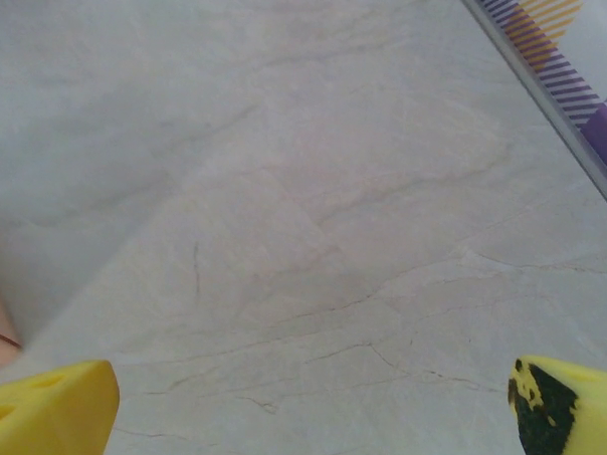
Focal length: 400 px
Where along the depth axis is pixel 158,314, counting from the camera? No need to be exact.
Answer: Somewhere near 0.23 metres.
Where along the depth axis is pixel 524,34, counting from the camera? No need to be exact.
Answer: Somewhere near 0.45 metres.
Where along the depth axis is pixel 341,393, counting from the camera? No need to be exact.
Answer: Somewhere near 0.21 metres.
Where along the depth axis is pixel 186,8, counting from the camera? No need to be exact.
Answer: Somewhere near 0.41 metres.
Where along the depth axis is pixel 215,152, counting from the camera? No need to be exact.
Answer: Somewhere near 0.30 metres.
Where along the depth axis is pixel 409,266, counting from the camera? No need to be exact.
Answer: Somewhere near 0.25 metres.
